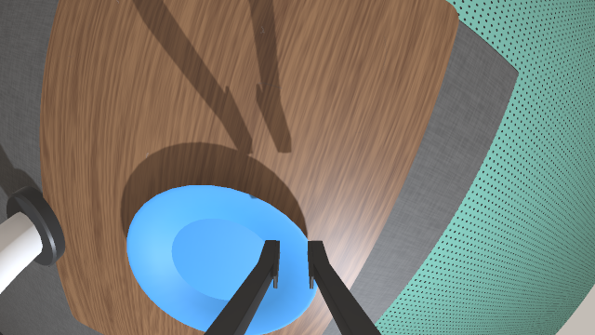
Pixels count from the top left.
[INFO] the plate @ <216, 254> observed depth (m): 0.20
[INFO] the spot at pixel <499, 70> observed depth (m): 0.17
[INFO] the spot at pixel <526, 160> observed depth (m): 1.00
